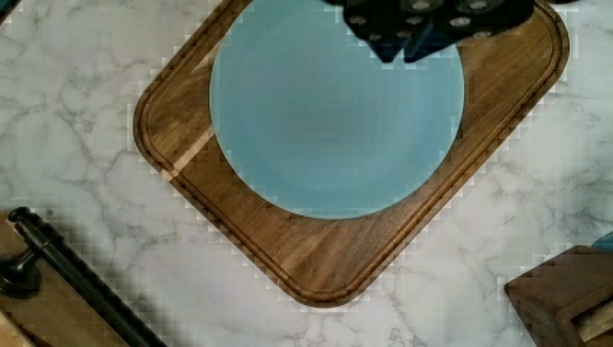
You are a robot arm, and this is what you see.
[request] Please tell me the depth of the light blue plate seen at (336, 109) as seen from the camera.
[reply] approx. 459 millimeters
[request] Please tell me the depth of the surface at (12, 138) as seen from the camera.
[reply] approx. 516 millimeters
[request] Please tell me the depth of the surface at (10, 117) as seen from the camera.
[reply] approx. 518 millimeters
[request] Please tell me the depth of the surface at (555, 279) as seen from the camera.
[reply] approx. 391 millimeters
[request] Please tell me the depth of the surface at (467, 276) as seen from the camera.
[reply] approx. 454 millimeters
[request] Please tell me the depth of the surface at (505, 268) as seen from the camera.
[reply] approx. 451 millimeters
